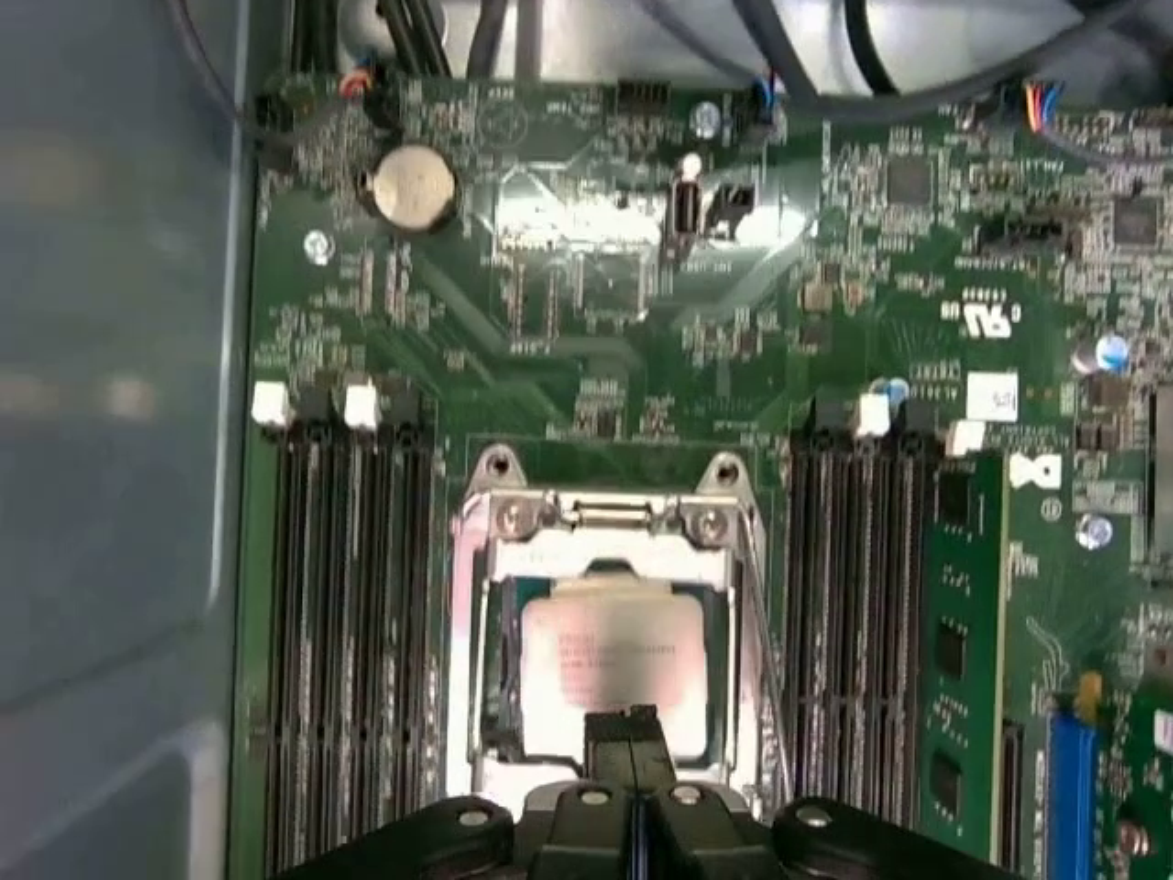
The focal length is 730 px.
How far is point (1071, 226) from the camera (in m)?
0.180
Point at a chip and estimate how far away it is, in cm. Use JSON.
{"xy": [909, 173], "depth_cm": 18.1}
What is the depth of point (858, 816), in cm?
10.3
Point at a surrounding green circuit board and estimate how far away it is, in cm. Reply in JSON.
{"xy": [547, 330], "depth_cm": 17.9}
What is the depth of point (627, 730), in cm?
14.4
